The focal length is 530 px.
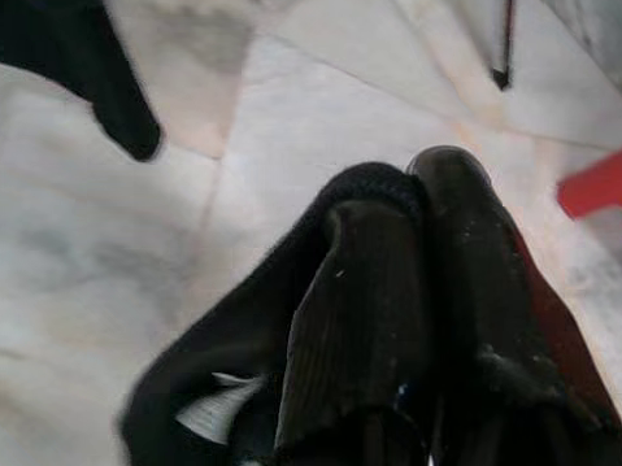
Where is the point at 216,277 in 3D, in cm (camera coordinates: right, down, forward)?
(-12.5, 5.8, 70.9)

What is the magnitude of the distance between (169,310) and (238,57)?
15.75 inches

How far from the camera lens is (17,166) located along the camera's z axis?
2.427 feet

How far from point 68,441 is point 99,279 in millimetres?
197

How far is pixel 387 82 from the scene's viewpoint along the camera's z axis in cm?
82.4

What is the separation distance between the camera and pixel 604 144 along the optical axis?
82.5 cm

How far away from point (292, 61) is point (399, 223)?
2.632 ft

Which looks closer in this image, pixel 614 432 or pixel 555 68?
pixel 614 432

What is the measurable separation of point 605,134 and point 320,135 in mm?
469

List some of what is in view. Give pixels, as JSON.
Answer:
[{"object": "dark cloth", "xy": [231, 370]}]

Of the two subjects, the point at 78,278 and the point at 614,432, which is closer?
the point at 614,432

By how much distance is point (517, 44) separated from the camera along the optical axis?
33.98 inches

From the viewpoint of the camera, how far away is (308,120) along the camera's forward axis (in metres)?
0.794

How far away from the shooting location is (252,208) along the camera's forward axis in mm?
743

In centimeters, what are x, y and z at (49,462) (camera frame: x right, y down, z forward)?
(-30.7, 27.0, 63.8)

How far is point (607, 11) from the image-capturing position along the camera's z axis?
897mm

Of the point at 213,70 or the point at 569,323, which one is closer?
the point at 569,323

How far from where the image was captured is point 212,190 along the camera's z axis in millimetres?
746
